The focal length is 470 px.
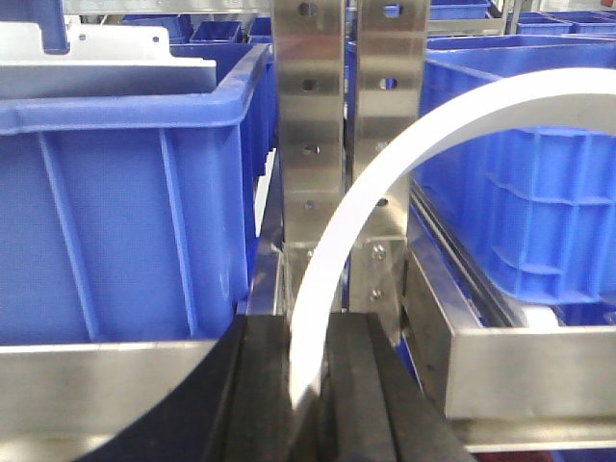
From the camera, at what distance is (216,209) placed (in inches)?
11.49

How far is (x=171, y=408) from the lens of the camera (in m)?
0.08

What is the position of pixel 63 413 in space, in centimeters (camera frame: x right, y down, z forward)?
(-15.5, 13.5, 31.7)

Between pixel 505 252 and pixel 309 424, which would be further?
pixel 505 252

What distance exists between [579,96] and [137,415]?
0.30 metres

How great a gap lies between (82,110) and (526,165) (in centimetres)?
29.8

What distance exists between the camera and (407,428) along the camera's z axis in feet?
0.24

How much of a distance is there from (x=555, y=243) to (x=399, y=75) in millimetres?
175

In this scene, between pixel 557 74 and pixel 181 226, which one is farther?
pixel 181 226

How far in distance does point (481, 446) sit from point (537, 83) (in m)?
0.31

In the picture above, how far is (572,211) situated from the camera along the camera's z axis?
0.35 metres

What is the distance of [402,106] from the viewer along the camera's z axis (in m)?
0.35

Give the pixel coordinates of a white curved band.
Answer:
(385, 165)

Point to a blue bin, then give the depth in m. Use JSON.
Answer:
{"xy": [126, 213], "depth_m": 0.285}

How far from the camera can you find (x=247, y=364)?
92mm

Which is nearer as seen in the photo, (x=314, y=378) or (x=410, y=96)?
(x=314, y=378)

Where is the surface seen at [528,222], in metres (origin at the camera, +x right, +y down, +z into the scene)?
(0.175, 0.010, 0.361)

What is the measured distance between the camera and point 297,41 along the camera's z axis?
32.3cm

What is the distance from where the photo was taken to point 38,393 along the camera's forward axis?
31.2 centimetres
